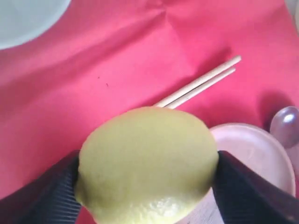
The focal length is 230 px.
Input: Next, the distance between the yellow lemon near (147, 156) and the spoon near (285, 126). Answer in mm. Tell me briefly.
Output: Approximately 231 mm.
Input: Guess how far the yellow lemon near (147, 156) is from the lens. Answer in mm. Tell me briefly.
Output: Its depth is about 92 mm.
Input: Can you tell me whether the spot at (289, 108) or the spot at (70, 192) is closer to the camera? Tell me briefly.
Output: Looks like the spot at (70, 192).
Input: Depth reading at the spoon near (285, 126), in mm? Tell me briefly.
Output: 263 mm from the camera.
